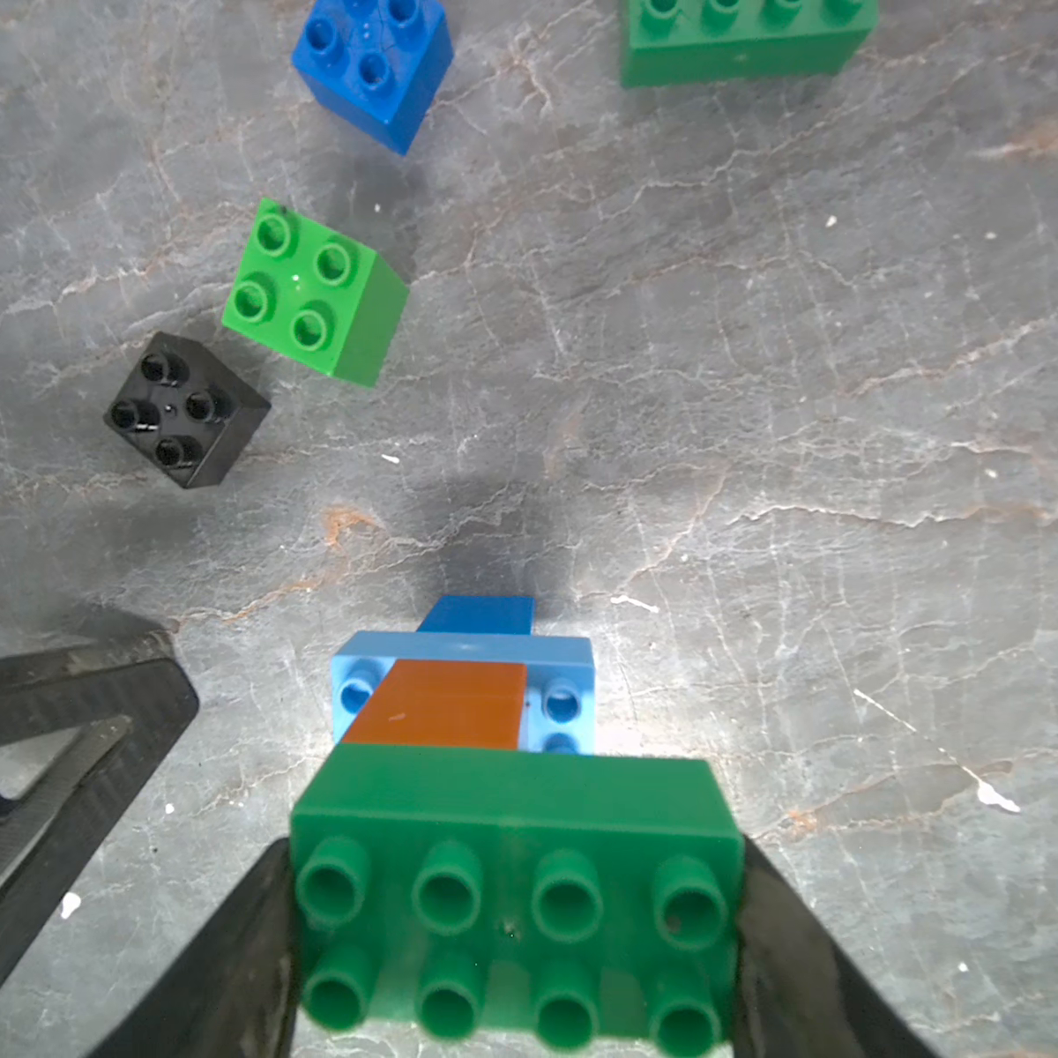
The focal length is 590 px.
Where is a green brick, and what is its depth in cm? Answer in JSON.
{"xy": [518, 890], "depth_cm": 8.2}
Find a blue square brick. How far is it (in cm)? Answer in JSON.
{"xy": [371, 56], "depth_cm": 15.8}
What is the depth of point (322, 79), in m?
0.16
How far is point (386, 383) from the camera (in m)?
0.19
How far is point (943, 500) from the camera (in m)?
0.19
